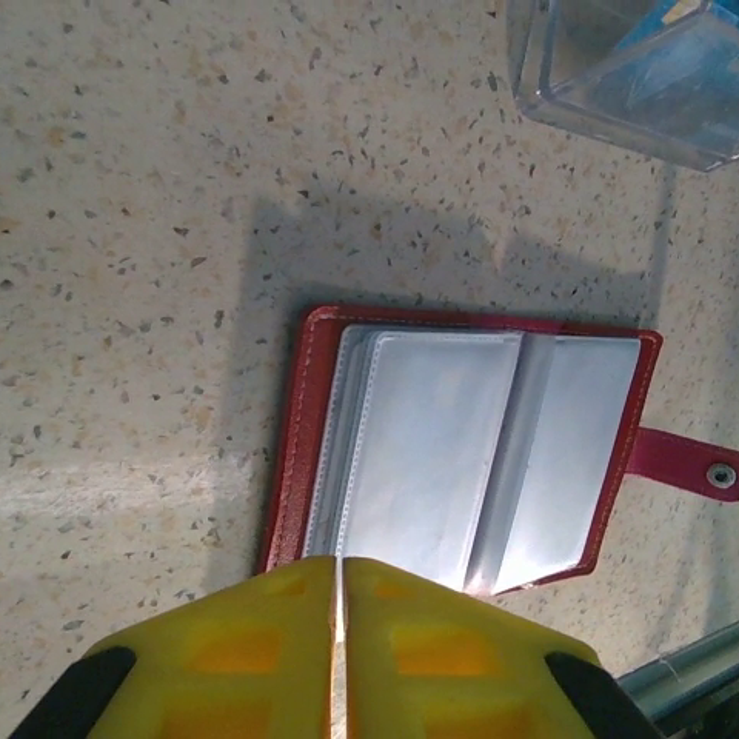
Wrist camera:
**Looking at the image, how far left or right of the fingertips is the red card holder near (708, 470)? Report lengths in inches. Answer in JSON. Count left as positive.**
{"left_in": -5.8}

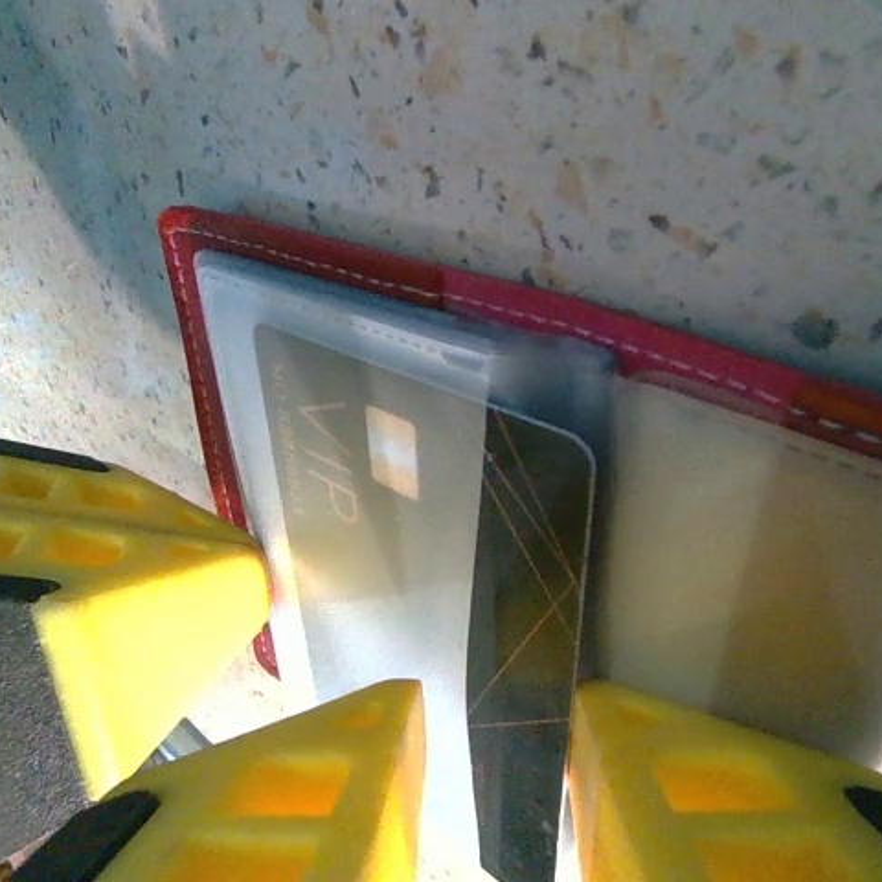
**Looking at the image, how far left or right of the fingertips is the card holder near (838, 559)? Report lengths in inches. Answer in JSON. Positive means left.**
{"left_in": -1.2}

